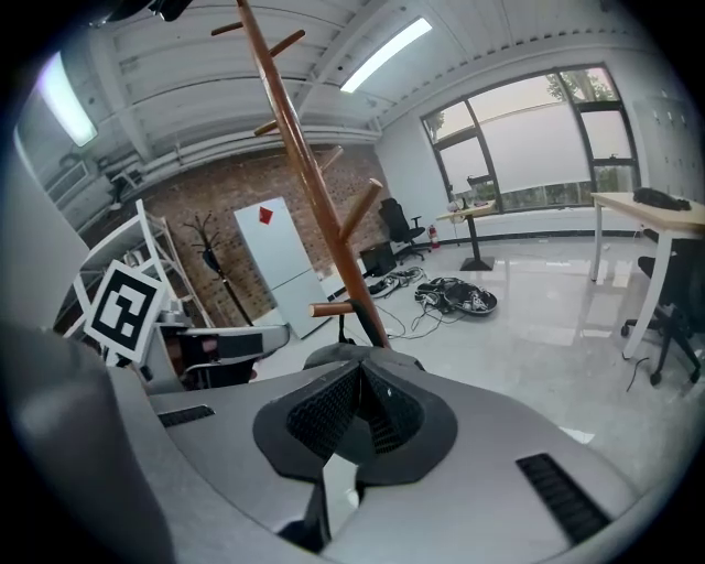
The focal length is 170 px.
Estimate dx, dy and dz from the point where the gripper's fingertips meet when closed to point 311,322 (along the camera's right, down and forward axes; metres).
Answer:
(-0.545, 0.396, 1.678)

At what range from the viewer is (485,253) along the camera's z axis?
2.026m

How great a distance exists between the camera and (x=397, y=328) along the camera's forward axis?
4.580 feet

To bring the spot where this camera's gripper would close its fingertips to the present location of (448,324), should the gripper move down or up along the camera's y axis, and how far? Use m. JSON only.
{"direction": "down", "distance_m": 0.278}

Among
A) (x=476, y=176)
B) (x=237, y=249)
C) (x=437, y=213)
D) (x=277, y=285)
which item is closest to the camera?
(x=277, y=285)

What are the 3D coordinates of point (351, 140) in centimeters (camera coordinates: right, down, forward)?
(-16.1, -258.2, 249.6)

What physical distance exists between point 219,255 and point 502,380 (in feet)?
8.877

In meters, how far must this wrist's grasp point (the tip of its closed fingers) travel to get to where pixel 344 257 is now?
0.156

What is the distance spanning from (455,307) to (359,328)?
894 millimetres

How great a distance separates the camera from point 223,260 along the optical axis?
161.7 cm

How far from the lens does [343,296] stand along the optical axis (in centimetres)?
253.2

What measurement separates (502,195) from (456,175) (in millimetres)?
884

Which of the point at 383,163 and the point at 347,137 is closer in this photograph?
the point at 347,137

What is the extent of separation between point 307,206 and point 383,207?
1.317 meters

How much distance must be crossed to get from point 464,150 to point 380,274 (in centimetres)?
264.7

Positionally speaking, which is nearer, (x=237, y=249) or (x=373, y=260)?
(x=237, y=249)

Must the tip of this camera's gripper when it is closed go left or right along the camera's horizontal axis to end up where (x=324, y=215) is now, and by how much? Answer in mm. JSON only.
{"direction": "left", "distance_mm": 43}

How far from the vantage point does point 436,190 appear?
2.732 metres

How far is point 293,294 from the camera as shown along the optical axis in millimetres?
1638

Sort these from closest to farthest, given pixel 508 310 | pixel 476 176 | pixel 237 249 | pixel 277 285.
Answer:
pixel 508 310 < pixel 277 285 < pixel 237 249 < pixel 476 176

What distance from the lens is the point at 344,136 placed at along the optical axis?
2219mm

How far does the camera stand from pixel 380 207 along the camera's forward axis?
10.241ft

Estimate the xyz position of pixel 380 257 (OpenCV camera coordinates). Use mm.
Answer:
(321, -400, 2659)

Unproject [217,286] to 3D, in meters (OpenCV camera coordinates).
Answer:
(-1.667, 0.058, 1.589)

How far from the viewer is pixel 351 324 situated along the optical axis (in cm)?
171.7

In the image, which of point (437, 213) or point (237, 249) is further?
point (437, 213)

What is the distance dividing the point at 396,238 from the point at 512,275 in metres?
1.859
